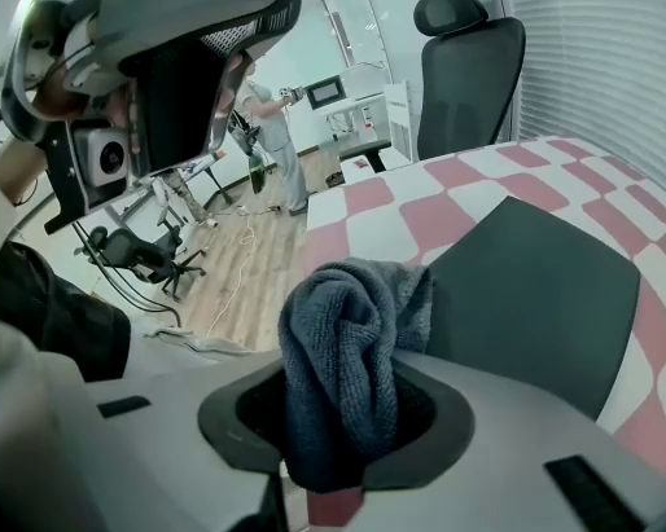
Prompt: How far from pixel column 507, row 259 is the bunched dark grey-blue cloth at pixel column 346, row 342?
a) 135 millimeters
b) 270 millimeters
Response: a

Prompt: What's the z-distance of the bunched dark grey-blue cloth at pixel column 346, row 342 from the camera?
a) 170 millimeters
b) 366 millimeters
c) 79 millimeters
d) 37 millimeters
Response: c

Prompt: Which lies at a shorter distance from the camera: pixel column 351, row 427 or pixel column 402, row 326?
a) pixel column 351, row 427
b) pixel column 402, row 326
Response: a

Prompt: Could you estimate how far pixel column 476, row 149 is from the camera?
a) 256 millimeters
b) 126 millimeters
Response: a

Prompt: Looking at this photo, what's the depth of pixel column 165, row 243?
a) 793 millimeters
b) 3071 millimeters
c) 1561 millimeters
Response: c

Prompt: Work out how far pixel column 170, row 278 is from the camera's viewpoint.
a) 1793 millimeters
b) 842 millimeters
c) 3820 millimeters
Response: a

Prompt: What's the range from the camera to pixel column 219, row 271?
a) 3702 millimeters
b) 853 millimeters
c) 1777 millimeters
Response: c

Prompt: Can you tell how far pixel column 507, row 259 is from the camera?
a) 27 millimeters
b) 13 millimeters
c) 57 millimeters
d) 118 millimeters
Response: d

